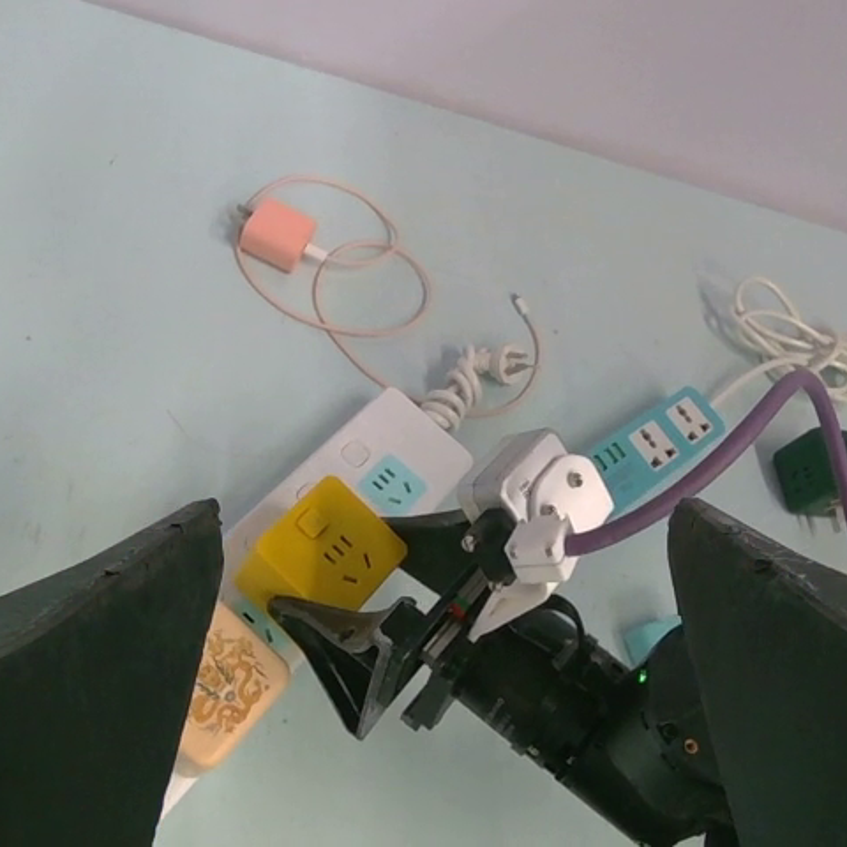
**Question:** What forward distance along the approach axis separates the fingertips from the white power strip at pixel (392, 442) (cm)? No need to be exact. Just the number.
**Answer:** 23

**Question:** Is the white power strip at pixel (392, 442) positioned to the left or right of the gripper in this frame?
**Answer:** left

